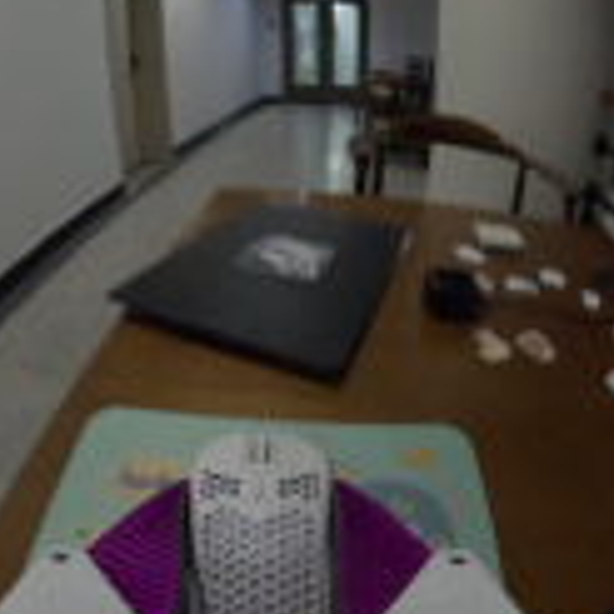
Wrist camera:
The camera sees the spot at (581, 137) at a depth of 1229 millimetres.
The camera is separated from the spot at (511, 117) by 1346 millimetres.
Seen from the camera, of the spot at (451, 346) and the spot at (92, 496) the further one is the spot at (451, 346).
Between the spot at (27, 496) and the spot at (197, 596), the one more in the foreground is the spot at (197, 596).
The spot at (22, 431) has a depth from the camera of 1132 millimetres.
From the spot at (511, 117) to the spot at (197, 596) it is 1657 millimetres.
